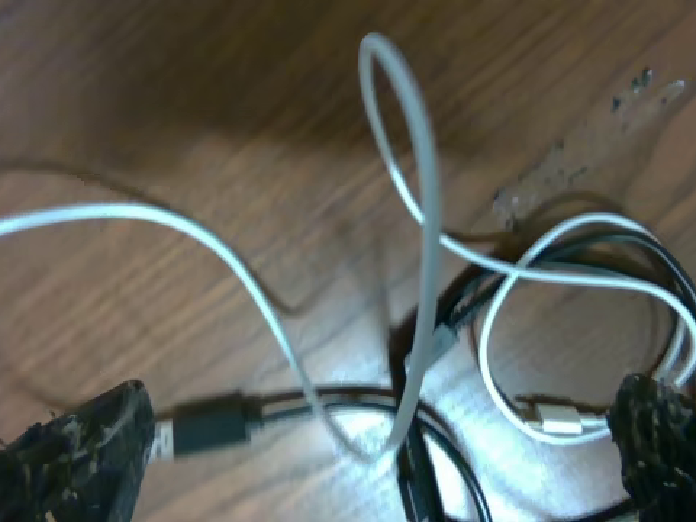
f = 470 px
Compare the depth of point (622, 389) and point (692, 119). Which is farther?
point (692, 119)
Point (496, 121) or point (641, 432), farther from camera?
point (496, 121)
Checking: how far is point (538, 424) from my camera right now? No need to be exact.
~187 mm
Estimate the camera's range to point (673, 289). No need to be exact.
~176 mm
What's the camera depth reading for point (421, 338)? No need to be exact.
~176 mm
